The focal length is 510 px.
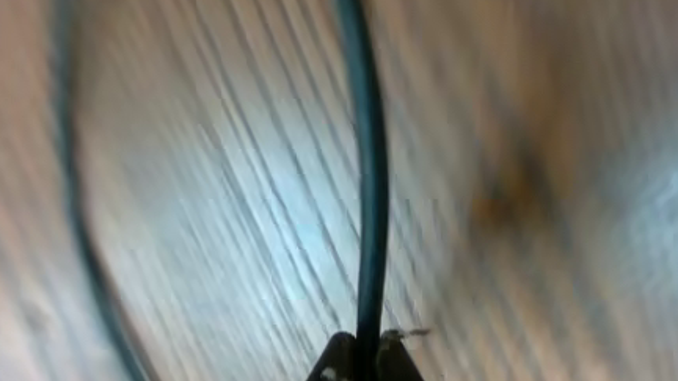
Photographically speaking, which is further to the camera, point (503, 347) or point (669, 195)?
point (503, 347)

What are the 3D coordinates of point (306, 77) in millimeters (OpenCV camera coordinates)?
(-7, -27, 121)

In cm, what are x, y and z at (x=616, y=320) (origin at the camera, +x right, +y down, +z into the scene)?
(6.3, 3.0, 11.2)

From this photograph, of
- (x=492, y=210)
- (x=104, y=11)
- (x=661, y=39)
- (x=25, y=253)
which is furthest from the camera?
(x=25, y=253)

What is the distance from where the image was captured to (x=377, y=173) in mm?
121

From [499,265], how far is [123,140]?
107 mm

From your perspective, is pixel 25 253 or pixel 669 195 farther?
pixel 25 253

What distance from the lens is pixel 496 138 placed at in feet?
0.360

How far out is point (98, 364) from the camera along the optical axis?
180 mm

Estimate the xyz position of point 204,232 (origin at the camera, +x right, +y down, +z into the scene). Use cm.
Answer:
(-3.7, 1.2, 14.6)

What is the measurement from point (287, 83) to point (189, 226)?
5.2cm

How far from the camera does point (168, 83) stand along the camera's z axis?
136 mm

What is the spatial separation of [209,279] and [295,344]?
31 mm

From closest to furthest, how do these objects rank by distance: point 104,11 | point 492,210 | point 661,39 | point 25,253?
point 661,39, point 492,210, point 104,11, point 25,253

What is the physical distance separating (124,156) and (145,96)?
2.0cm

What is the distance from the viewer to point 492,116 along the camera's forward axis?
10.9cm

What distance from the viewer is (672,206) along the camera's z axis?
3.96 inches

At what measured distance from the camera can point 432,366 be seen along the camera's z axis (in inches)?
5.23

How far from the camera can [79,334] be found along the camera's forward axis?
0.179m

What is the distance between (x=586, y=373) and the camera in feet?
0.389

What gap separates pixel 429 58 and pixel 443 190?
0.099ft

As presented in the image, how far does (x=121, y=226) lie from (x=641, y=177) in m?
0.139

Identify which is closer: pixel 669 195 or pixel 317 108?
pixel 669 195
